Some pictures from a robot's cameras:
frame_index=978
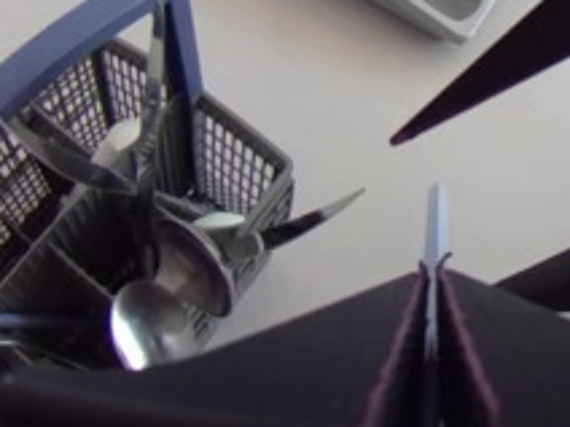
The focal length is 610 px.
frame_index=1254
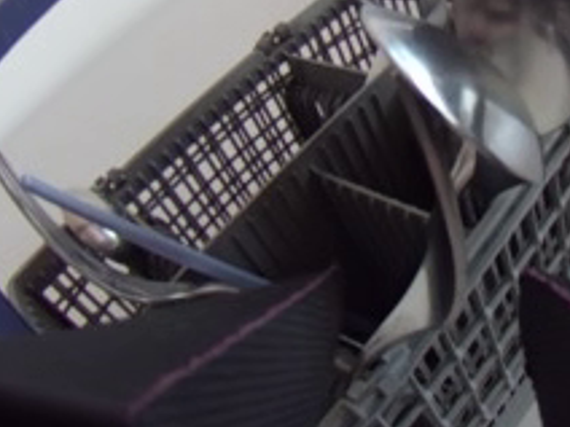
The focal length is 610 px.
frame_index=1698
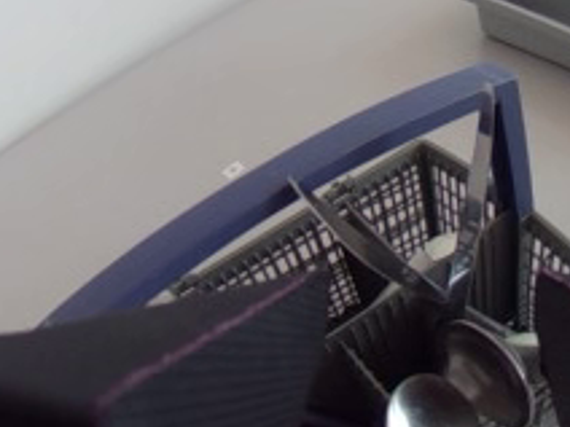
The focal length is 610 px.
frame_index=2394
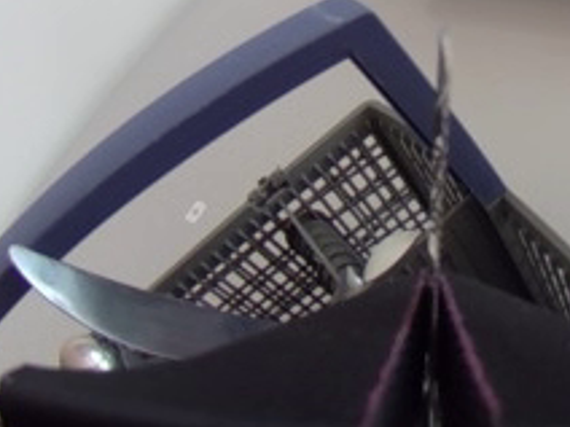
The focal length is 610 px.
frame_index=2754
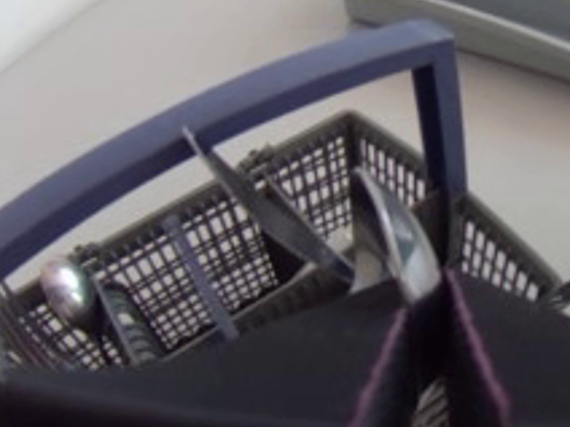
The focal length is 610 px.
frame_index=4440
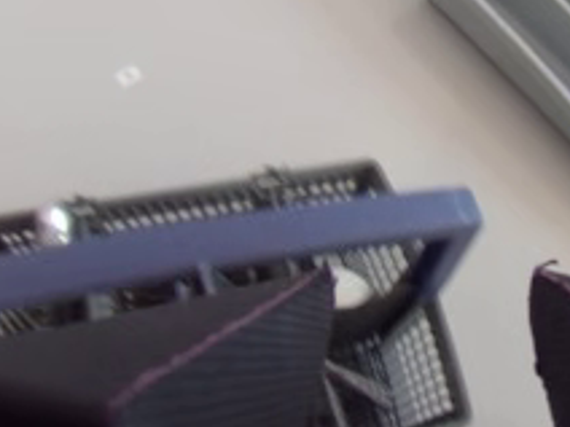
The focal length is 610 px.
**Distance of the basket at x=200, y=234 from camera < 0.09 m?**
nope

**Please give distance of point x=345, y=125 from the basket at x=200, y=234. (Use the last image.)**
0.307 m

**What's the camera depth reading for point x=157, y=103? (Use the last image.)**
0.466 m

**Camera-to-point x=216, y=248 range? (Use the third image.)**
0.198 m

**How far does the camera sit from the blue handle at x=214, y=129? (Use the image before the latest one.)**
0.172 m

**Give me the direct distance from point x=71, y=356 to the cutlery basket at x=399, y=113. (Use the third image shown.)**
0.171 m

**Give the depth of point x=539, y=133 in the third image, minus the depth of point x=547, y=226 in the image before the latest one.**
0.091 m

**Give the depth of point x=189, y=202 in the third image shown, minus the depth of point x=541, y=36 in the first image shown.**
0.401 m

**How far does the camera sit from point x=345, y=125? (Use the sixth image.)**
0.474 m

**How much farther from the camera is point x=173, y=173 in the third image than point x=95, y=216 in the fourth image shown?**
0.420 m

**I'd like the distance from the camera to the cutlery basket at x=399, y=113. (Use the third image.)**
0.210 m

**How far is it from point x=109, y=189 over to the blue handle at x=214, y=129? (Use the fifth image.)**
0.034 m

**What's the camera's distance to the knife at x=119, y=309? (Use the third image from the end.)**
0.142 m

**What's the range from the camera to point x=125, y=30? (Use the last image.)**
0.495 m

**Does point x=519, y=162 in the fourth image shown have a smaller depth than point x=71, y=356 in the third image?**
nope

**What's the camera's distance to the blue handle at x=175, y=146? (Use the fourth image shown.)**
0.142 m

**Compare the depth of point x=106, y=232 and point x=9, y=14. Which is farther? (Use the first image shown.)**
point x=9, y=14

